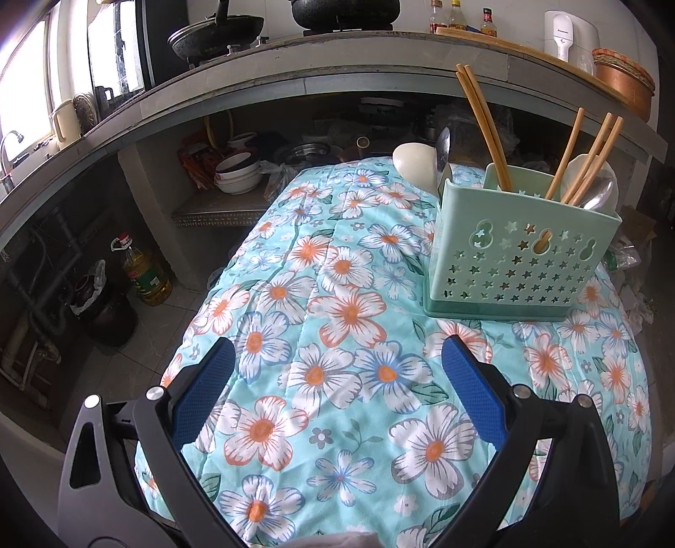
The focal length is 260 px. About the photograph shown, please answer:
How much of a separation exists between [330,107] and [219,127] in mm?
470

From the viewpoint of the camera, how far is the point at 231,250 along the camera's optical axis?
1.08m

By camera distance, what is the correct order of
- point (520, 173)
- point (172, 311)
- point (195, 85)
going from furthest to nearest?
point (172, 311) → point (195, 85) → point (520, 173)

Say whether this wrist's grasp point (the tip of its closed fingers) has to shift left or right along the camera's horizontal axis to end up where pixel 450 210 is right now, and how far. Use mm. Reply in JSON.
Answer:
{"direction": "right", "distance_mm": 80}

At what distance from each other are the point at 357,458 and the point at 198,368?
0.14 metres

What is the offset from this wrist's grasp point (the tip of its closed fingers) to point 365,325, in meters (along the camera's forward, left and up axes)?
(0.098, -0.024, -0.017)

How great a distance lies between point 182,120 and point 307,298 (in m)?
0.57

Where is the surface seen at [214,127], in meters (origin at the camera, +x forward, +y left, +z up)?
(0.850, 0.503, 0.567)

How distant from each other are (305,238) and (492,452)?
0.31 meters

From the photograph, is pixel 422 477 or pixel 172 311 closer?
pixel 422 477

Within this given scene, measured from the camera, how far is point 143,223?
0.84m

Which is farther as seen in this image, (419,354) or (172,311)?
(172,311)

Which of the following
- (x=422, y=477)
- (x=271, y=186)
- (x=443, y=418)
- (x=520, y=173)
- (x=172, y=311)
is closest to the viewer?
(x=422, y=477)

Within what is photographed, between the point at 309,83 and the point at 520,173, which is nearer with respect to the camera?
the point at 520,173

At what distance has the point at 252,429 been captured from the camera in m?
0.17

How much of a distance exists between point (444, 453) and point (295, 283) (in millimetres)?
209

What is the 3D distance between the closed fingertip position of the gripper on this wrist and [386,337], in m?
0.10

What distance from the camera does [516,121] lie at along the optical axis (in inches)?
26.48

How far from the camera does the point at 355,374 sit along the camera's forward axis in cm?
19.9

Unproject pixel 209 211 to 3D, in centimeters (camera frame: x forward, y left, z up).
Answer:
(71.9, 40.0, 17.4)

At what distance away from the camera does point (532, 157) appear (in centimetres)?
60.7

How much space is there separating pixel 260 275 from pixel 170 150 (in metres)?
0.75

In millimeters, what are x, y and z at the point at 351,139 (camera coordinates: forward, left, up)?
(769, -39, 417)

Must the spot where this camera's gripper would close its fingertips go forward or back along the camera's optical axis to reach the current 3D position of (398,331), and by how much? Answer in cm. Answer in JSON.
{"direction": "forward", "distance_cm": 9.3}

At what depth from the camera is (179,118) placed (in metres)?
0.46

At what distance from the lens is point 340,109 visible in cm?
79.0

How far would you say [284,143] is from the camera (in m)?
0.99
